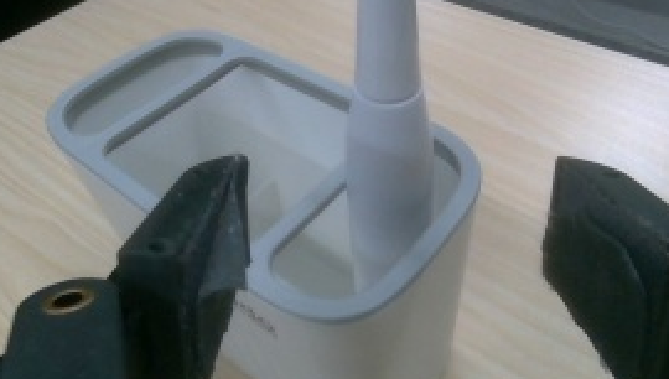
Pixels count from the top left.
Ranking the spot at pixel (x=422, y=179) and the slim grey tapered handle by distance from the camera, which comes out farther? The spot at pixel (x=422, y=179)
Could you tell me how far apart the spot at pixel (x=556, y=122) and the grey holder at (x=196, y=139) really are? Around 22.1 cm
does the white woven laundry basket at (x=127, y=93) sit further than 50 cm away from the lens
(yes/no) White woven laundry basket not visible
The spot at pixel (x=494, y=73) or the spot at pixel (x=642, y=357): which one is nearer the camera? The spot at pixel (x=642, y=357)
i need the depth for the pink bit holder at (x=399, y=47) Not in the image
